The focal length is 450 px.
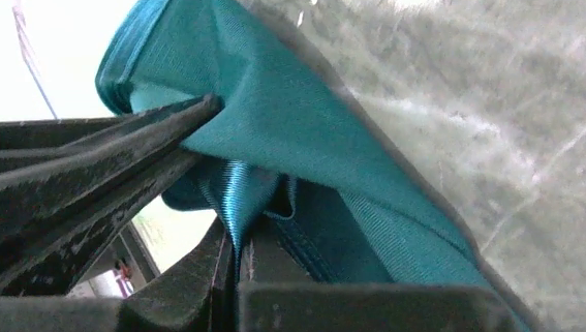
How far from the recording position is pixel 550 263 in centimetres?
10.1

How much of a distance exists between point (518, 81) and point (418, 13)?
0.027 meters

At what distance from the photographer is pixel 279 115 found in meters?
0.115

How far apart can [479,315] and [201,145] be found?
0.091 metres

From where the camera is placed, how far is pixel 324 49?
0.132m

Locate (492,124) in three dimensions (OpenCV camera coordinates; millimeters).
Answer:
(43, -9, 100)

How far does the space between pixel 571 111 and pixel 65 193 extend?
0.104 m

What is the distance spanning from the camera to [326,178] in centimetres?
11.0

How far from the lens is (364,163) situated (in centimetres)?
11.0

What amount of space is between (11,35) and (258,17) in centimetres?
51.0

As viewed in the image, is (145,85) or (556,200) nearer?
(556,200)

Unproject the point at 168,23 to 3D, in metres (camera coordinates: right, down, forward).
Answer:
(-0.036, -0.041, 0.127)

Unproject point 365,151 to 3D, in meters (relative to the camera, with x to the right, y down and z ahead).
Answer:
(0.018, -0.004, 0.113)

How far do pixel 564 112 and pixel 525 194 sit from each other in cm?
2.0

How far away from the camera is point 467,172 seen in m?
0.109

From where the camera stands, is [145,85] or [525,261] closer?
[525,261]

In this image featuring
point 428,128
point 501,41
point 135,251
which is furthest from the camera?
point 135,251

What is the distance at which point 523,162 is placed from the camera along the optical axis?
0.097 meters

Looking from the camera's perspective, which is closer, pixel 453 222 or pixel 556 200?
pixel 556 200

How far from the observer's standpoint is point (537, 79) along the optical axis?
0.089 meters

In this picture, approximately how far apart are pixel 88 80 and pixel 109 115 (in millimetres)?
42

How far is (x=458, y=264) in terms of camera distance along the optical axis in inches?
4.35

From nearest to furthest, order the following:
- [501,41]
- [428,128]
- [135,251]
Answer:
[501,41]
[428,128]
[135,251]
